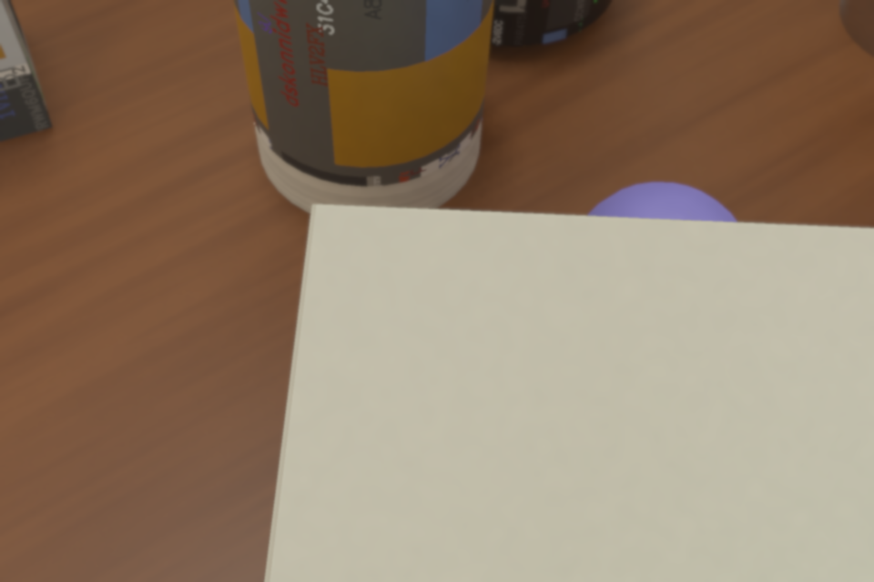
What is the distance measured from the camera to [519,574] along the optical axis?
0.133m

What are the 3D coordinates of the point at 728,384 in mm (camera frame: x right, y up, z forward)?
(43, -14, 150)

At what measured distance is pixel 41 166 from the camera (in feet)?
0.852

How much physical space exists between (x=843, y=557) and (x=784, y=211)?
13.9cm

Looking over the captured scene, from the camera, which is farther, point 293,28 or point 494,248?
point 293,28

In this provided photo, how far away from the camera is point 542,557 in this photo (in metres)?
0.135

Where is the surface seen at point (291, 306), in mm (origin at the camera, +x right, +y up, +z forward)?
(-34, -4, 239)

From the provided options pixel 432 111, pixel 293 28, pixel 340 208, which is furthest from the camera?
pixel 432 111

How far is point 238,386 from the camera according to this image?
226 millimetres

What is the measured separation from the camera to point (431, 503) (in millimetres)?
138

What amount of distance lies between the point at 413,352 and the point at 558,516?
32mm

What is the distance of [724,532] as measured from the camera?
0.137 metres

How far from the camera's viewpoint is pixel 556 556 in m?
0.135

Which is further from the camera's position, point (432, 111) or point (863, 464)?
point (432, 111)

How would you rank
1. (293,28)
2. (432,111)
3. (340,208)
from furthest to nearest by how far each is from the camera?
(432,111) → (293,28) → (340,208)

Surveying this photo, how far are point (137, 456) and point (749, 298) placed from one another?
0.427 feet

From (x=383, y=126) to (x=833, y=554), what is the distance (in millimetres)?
129

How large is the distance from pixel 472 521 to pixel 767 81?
0.192 m

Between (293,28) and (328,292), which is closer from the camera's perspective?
(328,292)

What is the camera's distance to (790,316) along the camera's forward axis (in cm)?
15.7

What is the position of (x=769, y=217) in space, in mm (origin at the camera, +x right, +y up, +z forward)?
(83, 18, 257)

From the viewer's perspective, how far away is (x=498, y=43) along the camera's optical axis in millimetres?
280
